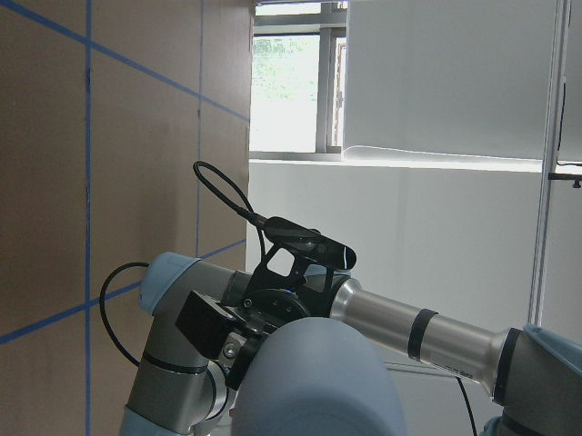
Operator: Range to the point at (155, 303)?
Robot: 47.5 cm
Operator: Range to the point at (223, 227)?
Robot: 122.2 cm
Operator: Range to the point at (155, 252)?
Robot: 85.9 cm
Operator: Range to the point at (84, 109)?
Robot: 62.6 cm
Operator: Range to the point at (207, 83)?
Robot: 105.6 cm
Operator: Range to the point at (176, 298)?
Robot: 47.0 cm
